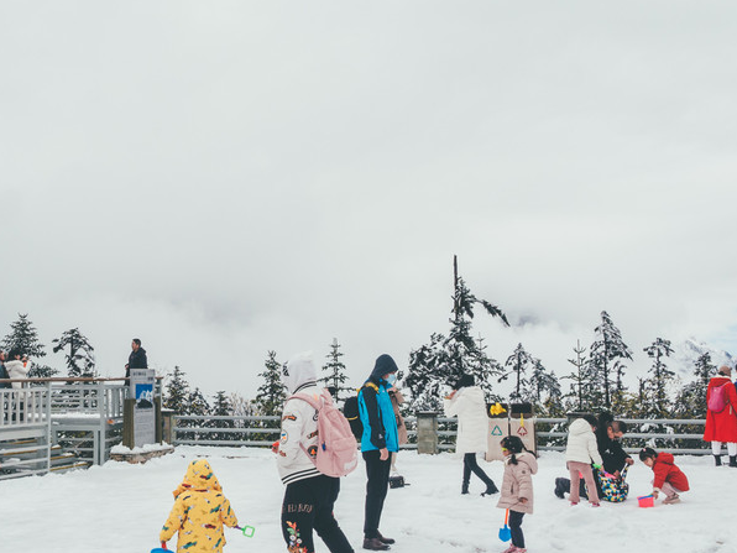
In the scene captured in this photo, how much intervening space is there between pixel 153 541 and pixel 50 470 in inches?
324

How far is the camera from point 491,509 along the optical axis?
11.9m

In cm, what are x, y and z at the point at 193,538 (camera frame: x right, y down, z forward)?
(-142, 212, 622)

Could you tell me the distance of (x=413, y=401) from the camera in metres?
36.0

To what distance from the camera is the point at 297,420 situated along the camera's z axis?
668 centimetres

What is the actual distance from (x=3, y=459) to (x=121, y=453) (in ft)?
9.34

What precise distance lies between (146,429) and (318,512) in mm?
13243

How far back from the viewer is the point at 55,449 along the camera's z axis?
18.0 metres

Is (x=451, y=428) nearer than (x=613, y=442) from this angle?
No

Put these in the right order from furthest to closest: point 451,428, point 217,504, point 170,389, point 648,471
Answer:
point 170,389, point 451,428, point 648,471, point 217,504

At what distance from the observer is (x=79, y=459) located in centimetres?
1821

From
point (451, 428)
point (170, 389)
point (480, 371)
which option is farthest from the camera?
point (170, 389)

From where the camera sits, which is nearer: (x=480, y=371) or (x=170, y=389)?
(x=480, y=371)

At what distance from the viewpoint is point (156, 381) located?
756 inches

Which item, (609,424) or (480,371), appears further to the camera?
(480,371)

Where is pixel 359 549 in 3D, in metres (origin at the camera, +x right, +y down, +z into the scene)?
(-0.12, 3.12, 9.05)

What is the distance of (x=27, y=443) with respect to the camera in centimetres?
1635

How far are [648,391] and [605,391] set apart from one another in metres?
7.96

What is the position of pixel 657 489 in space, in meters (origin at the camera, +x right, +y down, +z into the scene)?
(4.19, 3.12, 12.21)

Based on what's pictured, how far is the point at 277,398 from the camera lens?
1508 inches

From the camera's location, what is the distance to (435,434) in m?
21.1

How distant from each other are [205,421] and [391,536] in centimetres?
1550

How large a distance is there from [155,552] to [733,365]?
47.2 ft
